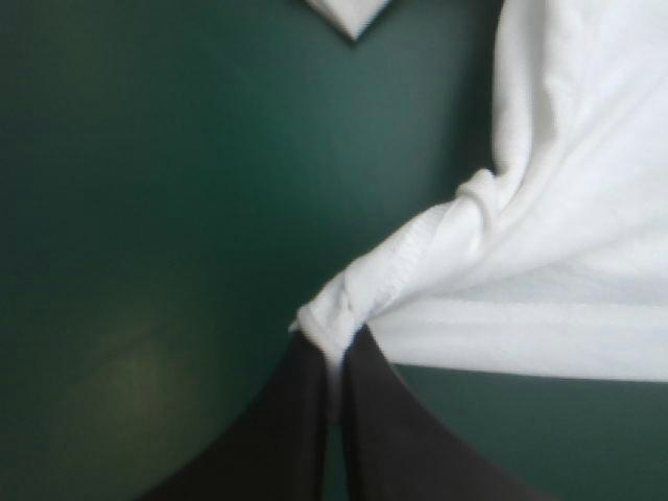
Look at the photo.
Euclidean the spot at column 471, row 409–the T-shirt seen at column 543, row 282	60 mm
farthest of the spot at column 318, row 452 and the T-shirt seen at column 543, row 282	the T-shirt seen at column 543, row 282
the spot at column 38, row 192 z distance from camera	220 mm
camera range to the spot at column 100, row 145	220 mm
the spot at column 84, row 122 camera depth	221 mm
